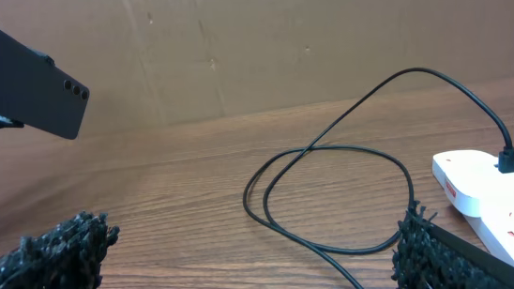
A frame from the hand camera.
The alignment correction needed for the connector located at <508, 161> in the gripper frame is 8.8 inches right and 2.9 inches down.
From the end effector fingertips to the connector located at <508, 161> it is 11.1 inches.
